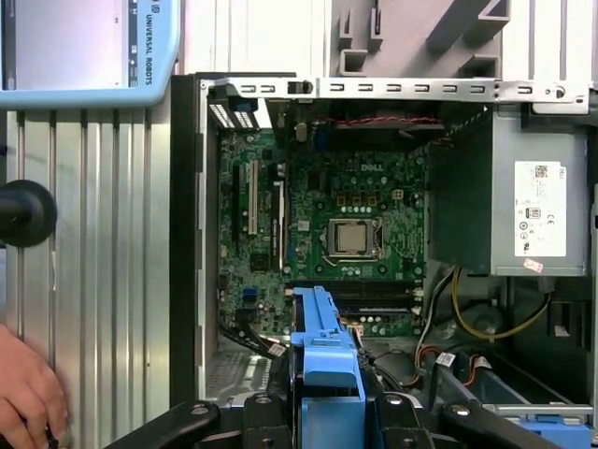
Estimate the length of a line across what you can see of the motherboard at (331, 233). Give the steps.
Real span: about 24.2 cm
Endpoints: (220, 233), (423, 233)
Apparent span = 423 - 220 = 203 px
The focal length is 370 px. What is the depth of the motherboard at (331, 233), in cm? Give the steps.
Distance from the camera = focal length * real span / apparent span = 370 * 24.2 / 203 = 44.1 cm
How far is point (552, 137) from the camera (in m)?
0.299
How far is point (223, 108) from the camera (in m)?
0.351
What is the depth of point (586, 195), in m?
0.298
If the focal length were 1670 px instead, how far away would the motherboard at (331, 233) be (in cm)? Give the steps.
Distance from the camera = focal length * real span / apparent span = 1670 * 24.2 / 203 = 199.1 cm
